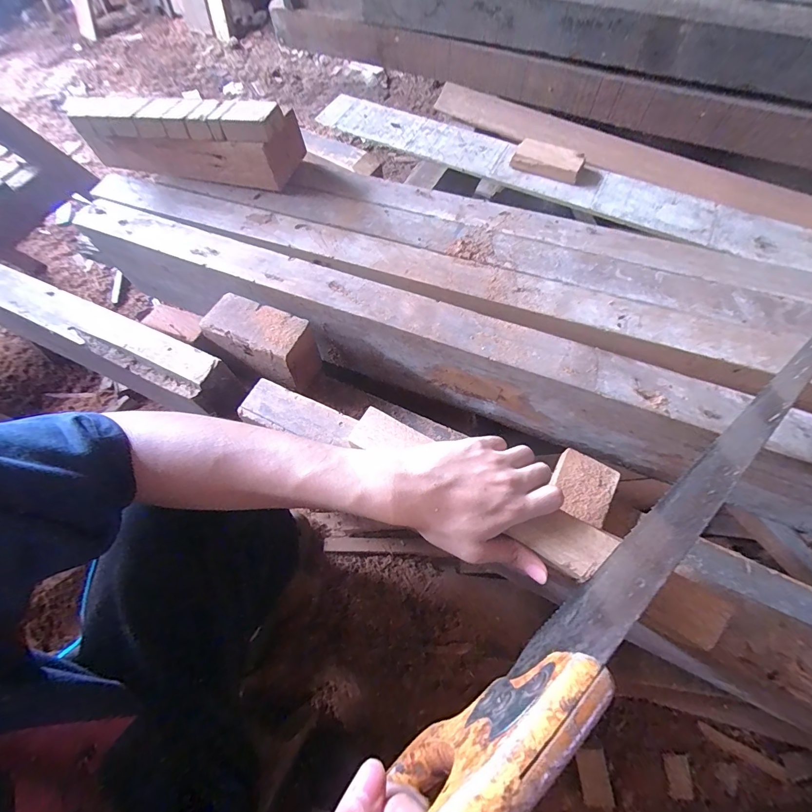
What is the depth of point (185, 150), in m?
0.452
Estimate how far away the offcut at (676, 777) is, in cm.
52.4
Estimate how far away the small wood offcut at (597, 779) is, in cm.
53.0
